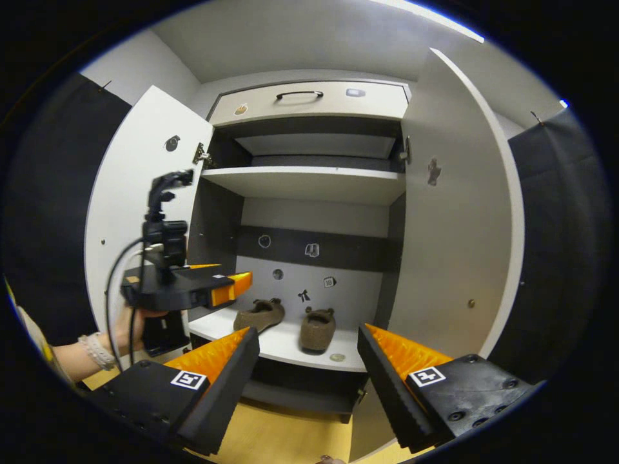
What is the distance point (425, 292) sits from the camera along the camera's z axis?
0.229 metres

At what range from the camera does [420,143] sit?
277 mm

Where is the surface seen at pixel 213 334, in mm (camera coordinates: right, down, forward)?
(-237, 286, 410)

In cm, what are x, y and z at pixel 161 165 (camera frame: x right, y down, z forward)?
(-30.2, -15.9, 32.4)

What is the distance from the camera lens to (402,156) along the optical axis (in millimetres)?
367

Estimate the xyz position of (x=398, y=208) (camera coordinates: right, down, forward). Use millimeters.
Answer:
(227, -69, 489)

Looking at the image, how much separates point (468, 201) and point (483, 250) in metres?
0.059

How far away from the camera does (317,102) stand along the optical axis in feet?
1.363

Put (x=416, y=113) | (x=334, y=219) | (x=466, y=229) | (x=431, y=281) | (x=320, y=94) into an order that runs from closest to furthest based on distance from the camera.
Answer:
(x=466, y=229) < (x=431, y=281) < (x=416, y=113) < (x=320, y=94) < (x=334, y=219)

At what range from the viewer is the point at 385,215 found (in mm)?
632

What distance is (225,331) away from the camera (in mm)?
444

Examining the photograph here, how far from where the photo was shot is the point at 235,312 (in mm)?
597

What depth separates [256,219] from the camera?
0.707m

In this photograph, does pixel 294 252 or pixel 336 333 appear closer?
pixel 336 333

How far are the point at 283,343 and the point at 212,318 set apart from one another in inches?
9.08

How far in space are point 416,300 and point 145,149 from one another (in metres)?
0.549

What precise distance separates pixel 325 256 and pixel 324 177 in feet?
1.014

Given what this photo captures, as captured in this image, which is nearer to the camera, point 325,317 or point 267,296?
point 325,317

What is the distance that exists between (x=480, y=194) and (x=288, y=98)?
50.4cm

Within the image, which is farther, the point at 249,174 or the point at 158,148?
the point at 249,174

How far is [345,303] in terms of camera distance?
61.9 centimetres

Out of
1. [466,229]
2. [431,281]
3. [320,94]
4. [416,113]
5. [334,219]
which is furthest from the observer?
[334,219]

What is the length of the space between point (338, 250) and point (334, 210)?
0.147 m
